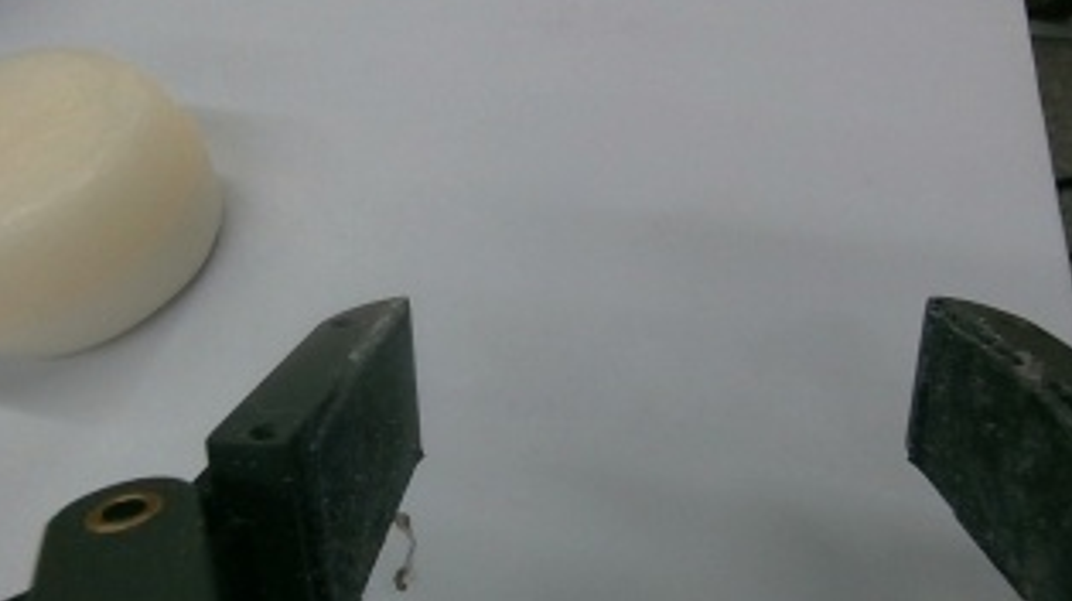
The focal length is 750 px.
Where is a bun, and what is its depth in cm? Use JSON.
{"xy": [39, 203], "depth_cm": 13.5}
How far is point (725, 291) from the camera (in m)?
0.147
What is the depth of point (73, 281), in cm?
13.8
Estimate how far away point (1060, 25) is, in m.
1.394
